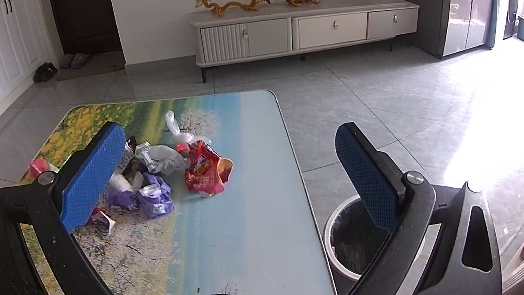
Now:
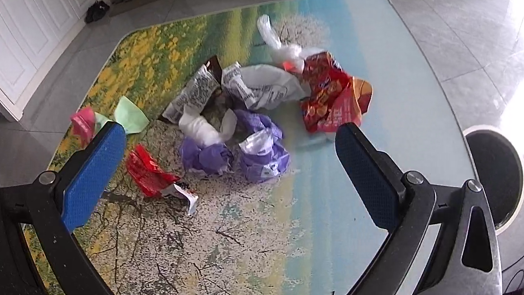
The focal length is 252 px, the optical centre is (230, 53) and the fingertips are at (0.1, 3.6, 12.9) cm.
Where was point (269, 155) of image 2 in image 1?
[157, 199]
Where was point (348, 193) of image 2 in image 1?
[210, 229]
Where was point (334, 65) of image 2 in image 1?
[207, 149]
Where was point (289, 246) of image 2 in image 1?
[170, 257]
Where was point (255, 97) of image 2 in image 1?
[154, 165]
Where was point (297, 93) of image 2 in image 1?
[182, 165]
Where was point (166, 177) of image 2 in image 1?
[96, 210]
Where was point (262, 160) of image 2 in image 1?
[152, 201]
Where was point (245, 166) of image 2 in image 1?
[143, 204]
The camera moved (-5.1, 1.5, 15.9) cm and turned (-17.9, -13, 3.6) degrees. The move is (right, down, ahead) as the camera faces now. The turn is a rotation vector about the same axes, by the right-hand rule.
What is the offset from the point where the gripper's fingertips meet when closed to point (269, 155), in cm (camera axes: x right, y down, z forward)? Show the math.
Match in image 1: (157, 199)
Lens distortion: too large to triangulate
Depth ≈ 20.4 cm
Right of the camera ≈ 3.4 cm
Down from the camera ≈ 8.9 cm
From the fingertips = (right, down, depth) − fingertips = (3.4, 8.9, 20.4) − (0.1, 3.6, 12.9) = (3.3, 5.3, 7.5) cm
Between the fingers? no
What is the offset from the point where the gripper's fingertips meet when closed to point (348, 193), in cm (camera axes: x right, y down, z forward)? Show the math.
Match in image 1: (210, 229)
Lens distortion: too large to triangulate
Depth ≈ 18.9 cm
Right of the camera ≈ 11.0 cm
Down from the camera ≈ 13.1 cm
From the fingertips = (right, down, depth) − fingertips = (11.0, 13.1, 18.9) − (0.1, 3.6, 12.9) = (10.9, 9.5, 6.0) cm
Between the fingers? no
